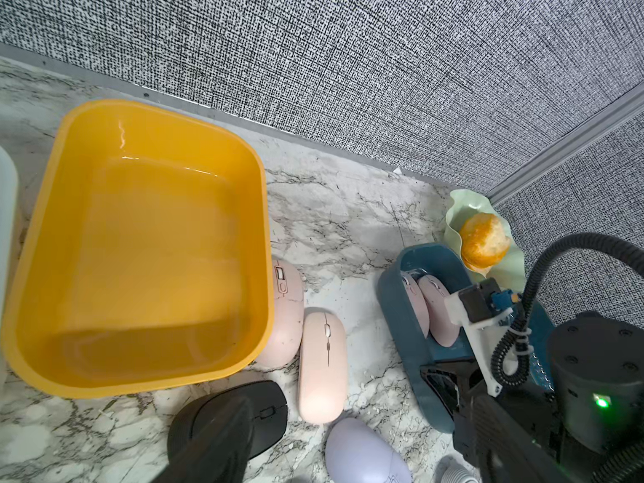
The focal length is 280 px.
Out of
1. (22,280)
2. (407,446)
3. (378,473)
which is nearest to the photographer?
(22,280)

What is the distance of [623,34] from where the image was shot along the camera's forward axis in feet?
1.354

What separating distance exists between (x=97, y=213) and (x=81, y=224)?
1.7 cm

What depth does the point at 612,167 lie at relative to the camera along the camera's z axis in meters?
0.532

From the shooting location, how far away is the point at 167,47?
0.375 meters

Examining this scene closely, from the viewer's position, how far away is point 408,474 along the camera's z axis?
287 millimetres

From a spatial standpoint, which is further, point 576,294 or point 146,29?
point 576,294

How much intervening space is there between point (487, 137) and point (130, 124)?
61.8 centimetres

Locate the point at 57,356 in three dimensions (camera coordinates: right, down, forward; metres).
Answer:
(-0.193, 0.080, 0.233)

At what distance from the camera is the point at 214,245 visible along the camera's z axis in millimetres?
327

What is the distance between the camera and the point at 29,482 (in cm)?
20.7

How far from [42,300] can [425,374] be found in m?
0.339

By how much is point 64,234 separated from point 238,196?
0.153 meters

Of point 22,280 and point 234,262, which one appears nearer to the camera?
point 22,280

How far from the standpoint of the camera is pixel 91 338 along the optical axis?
25.1 centimetres

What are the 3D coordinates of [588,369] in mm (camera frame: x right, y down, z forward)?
(147, 66, 137)

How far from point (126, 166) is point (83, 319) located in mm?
149

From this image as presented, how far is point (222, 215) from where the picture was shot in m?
0.346

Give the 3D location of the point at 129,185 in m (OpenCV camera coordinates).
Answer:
(-0.193, -0.052, 0.315)

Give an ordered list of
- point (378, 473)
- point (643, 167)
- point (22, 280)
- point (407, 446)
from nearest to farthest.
point (22, 280) < point (378, 473) < point (407, 446) < point (643, 167)

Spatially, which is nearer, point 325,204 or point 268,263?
point 268,263

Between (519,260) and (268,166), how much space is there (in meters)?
0.497

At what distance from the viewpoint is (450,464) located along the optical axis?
13.44 inches
